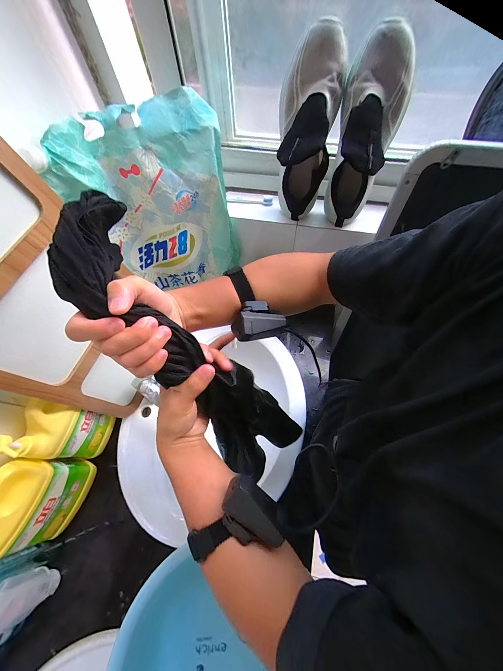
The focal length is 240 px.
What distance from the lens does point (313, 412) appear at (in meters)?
0.620

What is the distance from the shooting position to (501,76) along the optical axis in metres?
0.349

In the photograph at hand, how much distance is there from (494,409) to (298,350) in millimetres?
519

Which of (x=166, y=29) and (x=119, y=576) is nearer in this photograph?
(x=166, y=29)

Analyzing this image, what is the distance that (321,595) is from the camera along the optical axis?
0.233 metres

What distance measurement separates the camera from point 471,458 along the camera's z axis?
18.3 centimetres

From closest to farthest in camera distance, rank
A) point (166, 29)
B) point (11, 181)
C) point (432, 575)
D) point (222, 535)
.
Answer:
1. point (432, 575)
2. point (222, 535)
3. point (11, 181)
4. point (166, 29)

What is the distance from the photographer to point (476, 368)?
0.652 ft

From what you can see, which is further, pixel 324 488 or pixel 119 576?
pixel 119 576

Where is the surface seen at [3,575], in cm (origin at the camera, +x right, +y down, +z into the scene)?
(-42.6, 41.1, 41.1)

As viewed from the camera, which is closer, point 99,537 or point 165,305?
point 165,305

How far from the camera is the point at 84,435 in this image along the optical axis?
50.9 cm

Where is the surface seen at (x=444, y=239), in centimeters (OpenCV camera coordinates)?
(18.5, -9.2, 22.9)

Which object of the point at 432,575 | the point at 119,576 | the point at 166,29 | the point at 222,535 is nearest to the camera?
the point at 432,575

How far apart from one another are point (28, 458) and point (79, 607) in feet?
1.084

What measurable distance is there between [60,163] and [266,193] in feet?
1.358

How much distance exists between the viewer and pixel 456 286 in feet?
0.718

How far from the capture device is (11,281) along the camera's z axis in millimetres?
348

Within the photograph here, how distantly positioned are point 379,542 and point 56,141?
2.312ft

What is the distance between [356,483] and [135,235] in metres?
0.644

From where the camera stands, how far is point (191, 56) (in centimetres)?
46.5

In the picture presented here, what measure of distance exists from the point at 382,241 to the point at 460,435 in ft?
0.738

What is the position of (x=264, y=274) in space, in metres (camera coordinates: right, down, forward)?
(0.018, -0.081, 0.319)
